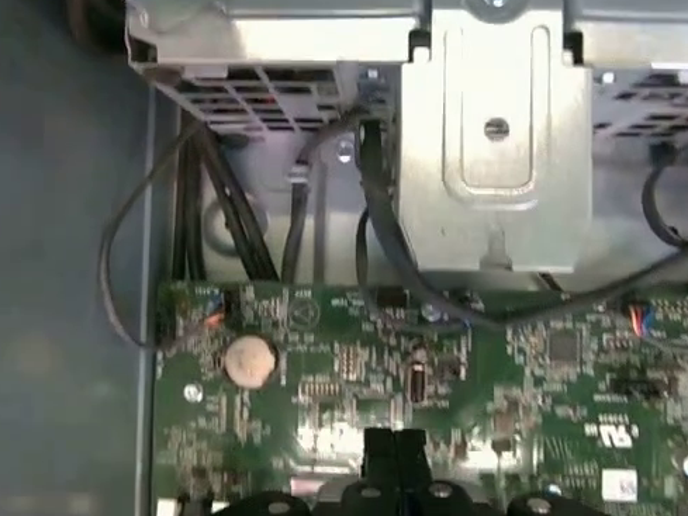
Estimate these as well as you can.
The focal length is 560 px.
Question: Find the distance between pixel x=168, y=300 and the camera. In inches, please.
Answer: 8.9

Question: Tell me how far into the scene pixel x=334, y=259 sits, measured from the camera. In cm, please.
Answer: 23.8

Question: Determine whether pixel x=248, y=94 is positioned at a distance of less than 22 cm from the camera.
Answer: yep

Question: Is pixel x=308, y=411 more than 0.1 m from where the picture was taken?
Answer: yep

